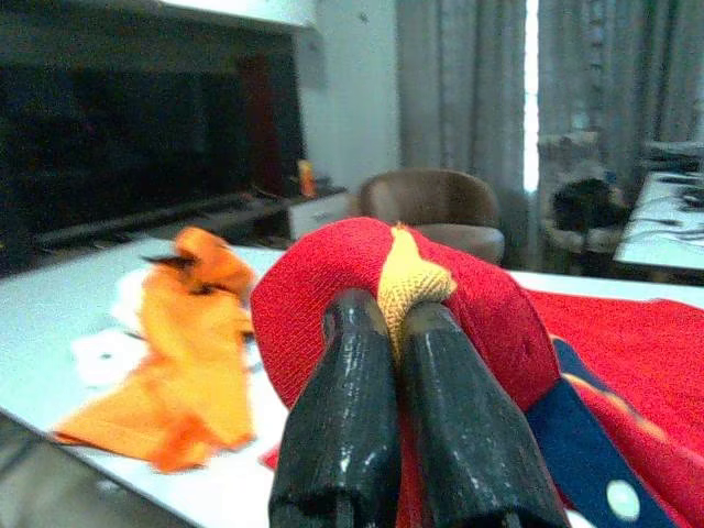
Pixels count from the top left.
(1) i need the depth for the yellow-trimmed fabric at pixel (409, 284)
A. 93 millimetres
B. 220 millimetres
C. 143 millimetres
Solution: A. 93 millimetres
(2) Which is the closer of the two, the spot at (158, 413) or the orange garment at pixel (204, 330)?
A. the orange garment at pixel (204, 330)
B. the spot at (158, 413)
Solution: B. the spot at (158, 413)
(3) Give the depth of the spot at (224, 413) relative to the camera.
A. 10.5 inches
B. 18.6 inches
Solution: B. 18.6 inches
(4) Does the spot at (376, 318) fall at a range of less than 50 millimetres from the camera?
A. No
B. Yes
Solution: A. No
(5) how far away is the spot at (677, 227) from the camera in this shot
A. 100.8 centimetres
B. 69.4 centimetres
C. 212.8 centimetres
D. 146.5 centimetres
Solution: A. 100.8 centimetres
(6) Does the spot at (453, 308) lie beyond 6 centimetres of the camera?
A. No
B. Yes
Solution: B. Yes
